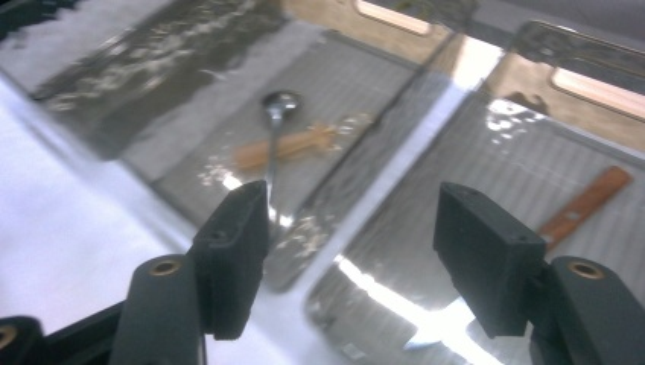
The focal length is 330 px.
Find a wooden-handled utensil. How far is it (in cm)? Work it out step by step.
Location: (586, 201)
Endpoints: (575, 196), (591, 214)
Size in the image = √((591 − 575)² + (214 − 196)²) = 24 px
Actual size ≈ 1.6 cm
Depth = focal length × actual size ÷ size in the image = 330 × 1.6 ÷ 24 = 22.0 cm
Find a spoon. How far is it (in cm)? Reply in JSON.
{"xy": [277, 104], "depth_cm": 29.6}
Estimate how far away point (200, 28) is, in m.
0.389
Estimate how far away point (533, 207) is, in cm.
24.4
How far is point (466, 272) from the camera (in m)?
0.084
